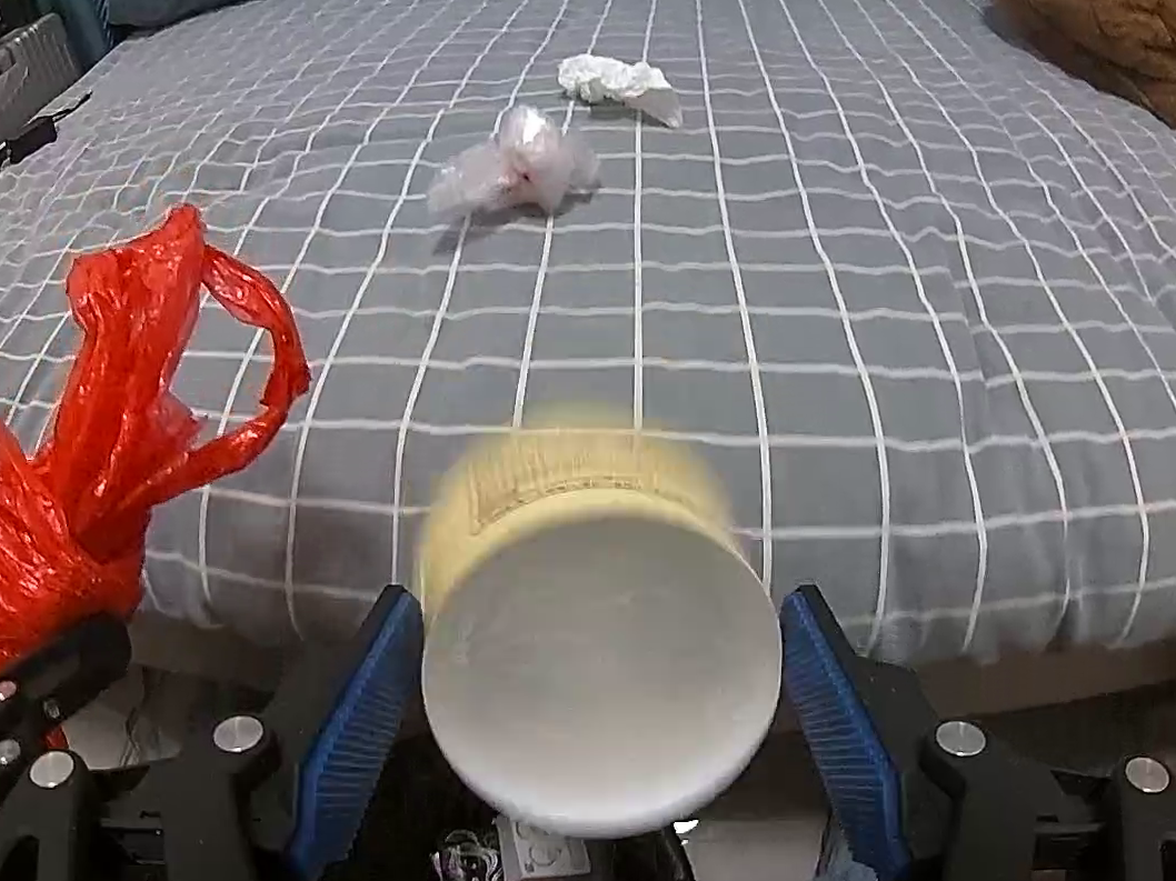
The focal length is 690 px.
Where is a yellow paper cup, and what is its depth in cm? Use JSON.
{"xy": [599, 627], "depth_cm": 9.5}
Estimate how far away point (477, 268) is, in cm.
35.1
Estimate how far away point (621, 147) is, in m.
0.418
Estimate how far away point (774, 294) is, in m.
0.320
